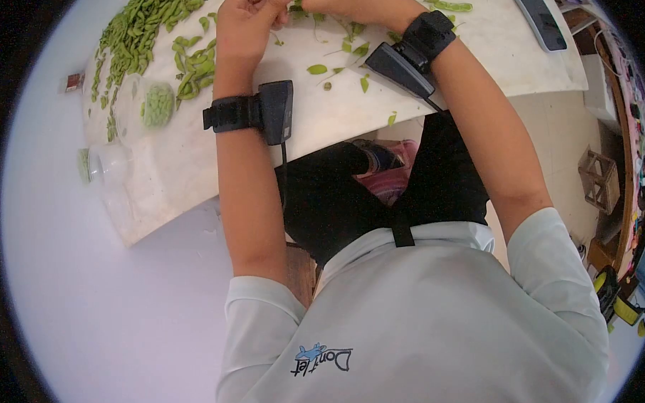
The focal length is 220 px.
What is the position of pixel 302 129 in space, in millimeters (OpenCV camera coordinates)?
(-24, -86, 249)

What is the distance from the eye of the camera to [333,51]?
0.206m

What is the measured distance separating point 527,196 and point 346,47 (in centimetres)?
26.1

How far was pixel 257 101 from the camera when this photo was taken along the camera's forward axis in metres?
0.204

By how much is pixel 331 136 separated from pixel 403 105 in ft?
0.299

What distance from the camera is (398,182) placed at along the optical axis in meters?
0.537

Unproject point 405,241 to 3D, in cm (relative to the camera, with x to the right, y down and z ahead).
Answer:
(13.7, 6.5, 33.8)

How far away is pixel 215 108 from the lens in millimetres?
195

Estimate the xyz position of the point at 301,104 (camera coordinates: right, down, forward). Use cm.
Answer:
(-2.6, -11.3, 23.7)

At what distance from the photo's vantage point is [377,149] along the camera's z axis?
0.701 m

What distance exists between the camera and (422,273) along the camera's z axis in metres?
0.251

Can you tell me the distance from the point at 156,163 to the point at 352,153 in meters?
0.556

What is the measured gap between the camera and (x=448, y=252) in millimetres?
284

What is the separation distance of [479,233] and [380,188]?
0.834ft

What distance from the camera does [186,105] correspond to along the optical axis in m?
0.264

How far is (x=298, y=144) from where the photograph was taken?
25.9 cm
